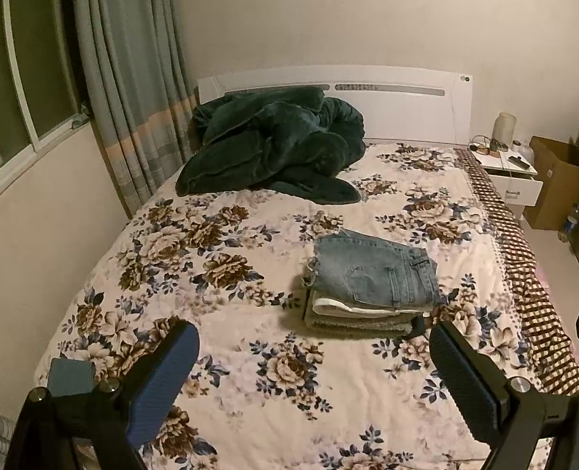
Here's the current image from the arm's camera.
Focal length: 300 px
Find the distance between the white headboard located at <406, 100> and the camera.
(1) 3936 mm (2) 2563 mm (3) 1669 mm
(3)
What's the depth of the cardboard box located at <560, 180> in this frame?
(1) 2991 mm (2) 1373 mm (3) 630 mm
(2)
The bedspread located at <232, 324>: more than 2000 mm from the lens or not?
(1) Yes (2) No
(2)
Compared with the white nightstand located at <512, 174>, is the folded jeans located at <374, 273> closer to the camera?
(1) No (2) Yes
(2)
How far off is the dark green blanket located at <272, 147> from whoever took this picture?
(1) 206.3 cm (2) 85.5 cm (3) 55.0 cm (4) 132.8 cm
(4)
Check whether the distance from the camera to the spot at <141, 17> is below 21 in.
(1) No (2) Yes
(1)
